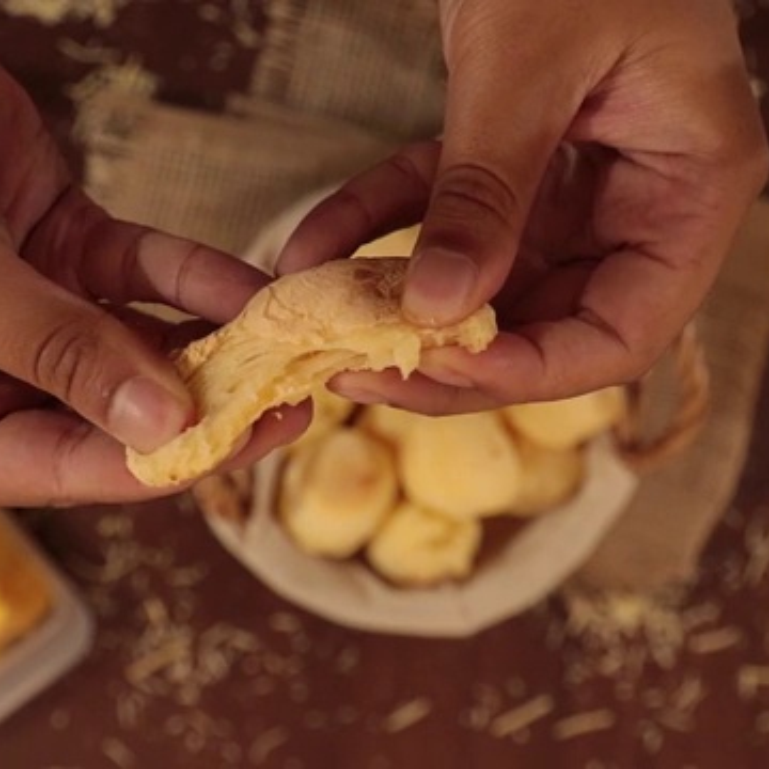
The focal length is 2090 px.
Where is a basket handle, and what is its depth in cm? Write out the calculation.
Location: (680, 419)
Endpoints: (635, 471), (699, 340)
Apparent span = √((699 − 635)² + (471 − 340)²) = 146 px
Physical span ≈ 5.5 cm
Distance = focal length × physical span / apparent span = 2090 × 5.5 / 146 = 78.7 cm
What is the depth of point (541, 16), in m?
0.660
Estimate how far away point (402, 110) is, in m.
0.933
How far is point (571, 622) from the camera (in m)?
0.877
